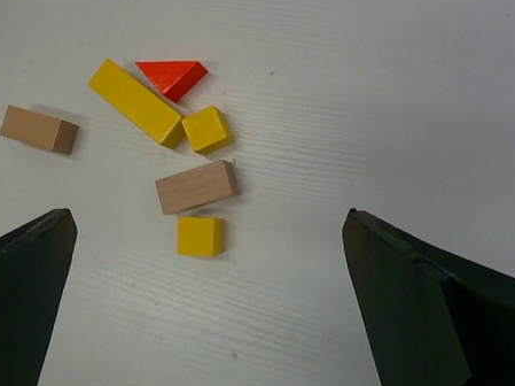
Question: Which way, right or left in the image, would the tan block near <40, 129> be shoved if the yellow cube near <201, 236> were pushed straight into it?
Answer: left

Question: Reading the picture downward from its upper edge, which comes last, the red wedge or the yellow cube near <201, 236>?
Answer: the yellow cube

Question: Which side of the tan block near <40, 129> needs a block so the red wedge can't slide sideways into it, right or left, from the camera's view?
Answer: right

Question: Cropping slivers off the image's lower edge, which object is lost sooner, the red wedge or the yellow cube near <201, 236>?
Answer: the yellow cube

